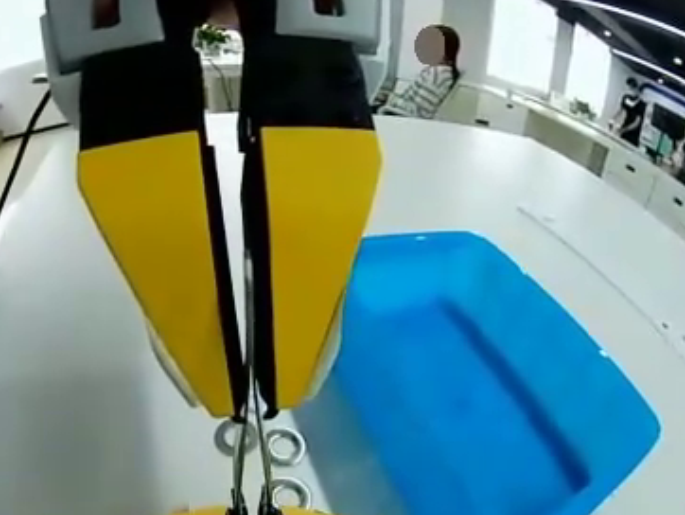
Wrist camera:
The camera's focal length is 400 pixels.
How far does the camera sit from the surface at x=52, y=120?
3.17 m
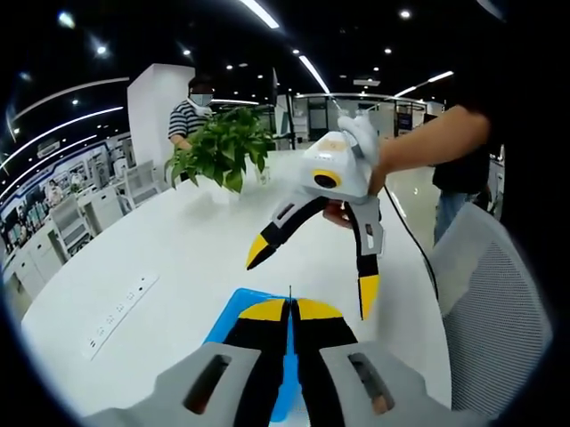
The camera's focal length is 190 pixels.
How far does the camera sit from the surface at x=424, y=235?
1.61 m
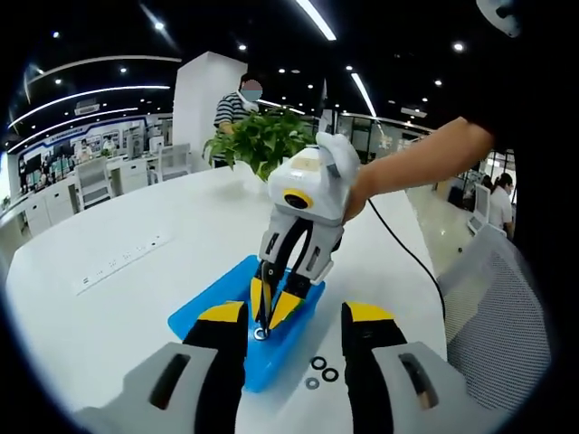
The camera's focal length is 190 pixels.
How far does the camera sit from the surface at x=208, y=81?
2.44 m
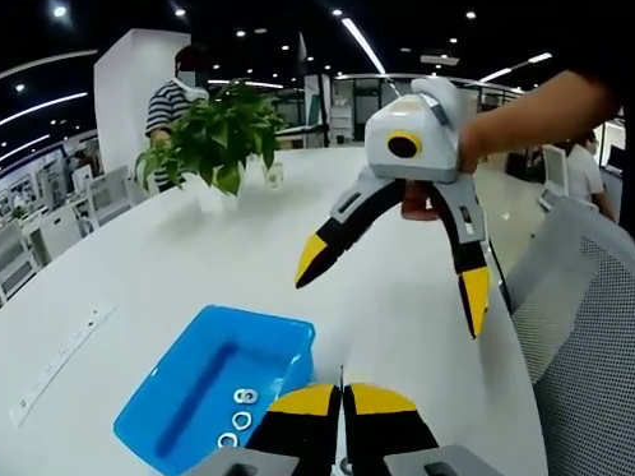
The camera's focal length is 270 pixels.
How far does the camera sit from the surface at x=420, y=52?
4.20 m
